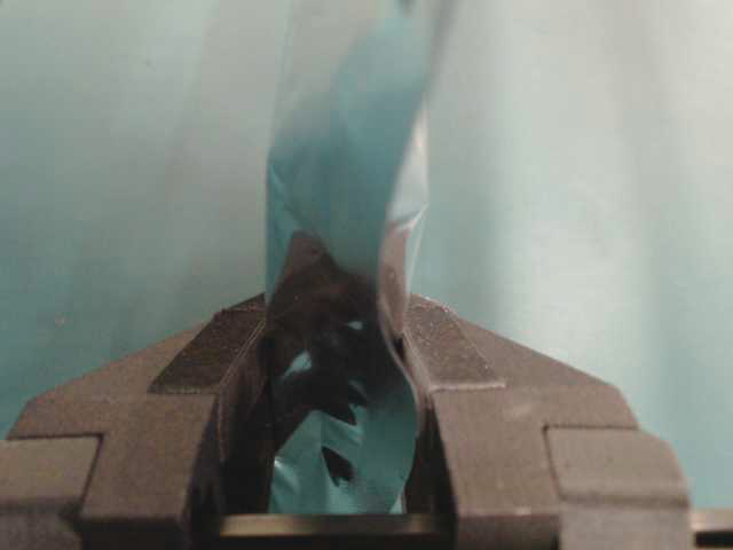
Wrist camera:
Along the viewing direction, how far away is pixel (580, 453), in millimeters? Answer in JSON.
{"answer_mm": 83}

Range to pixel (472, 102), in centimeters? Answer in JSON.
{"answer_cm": 21.3}

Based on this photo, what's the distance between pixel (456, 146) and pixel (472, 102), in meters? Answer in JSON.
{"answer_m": 0.015}

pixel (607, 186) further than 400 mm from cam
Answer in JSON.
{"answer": false}

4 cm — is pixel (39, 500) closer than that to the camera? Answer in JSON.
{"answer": false}

